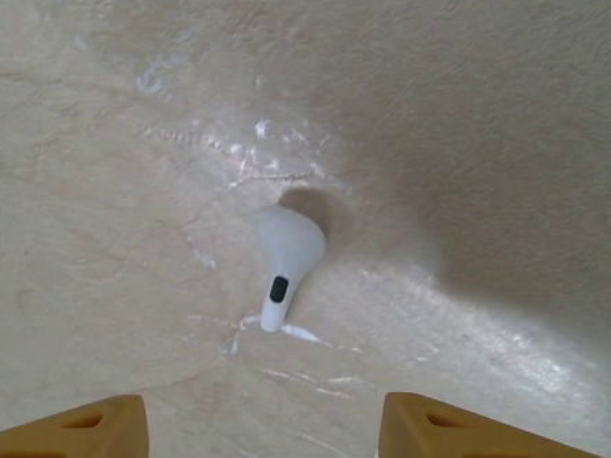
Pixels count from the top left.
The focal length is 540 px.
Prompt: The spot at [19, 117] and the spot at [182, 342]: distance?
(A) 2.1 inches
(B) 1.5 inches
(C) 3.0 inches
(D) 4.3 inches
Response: (C) 3.0 inches

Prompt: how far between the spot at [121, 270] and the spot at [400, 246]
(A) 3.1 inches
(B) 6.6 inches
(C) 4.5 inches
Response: (A) 3.1 inches

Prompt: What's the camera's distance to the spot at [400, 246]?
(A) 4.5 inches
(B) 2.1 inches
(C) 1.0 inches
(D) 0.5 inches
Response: (A) 4.5 inches

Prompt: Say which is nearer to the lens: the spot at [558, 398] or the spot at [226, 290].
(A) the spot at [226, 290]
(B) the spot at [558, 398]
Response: (B) the spot at [558, 398]

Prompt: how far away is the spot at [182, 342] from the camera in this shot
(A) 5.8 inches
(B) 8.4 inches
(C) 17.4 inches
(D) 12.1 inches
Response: (A) 5.8 inches

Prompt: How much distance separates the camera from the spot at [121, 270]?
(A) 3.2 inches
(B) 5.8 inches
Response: (B) 5.8 inches

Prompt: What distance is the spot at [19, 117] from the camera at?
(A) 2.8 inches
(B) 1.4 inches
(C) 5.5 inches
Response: (C) 5.5 inches

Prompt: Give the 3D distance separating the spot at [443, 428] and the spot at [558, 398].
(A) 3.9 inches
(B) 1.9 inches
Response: (B) 1.9 inches

